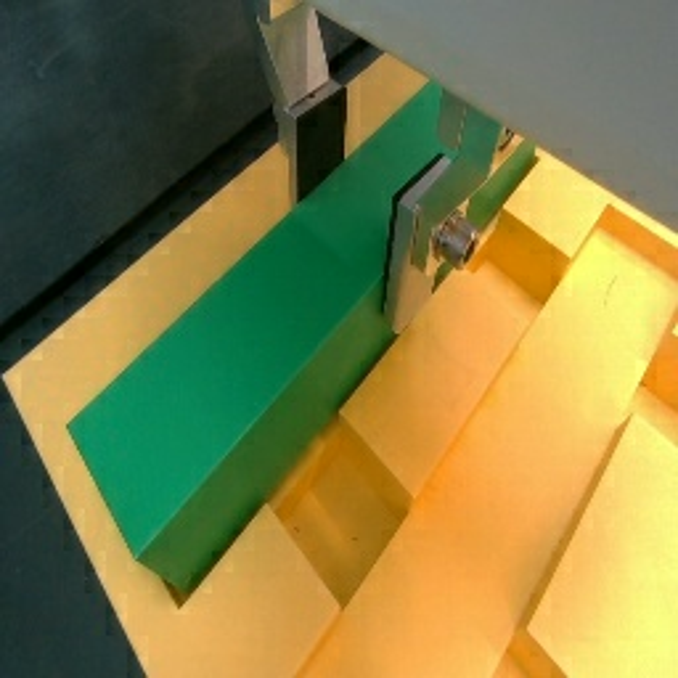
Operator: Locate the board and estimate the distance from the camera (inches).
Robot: (557,504), 5.4 in
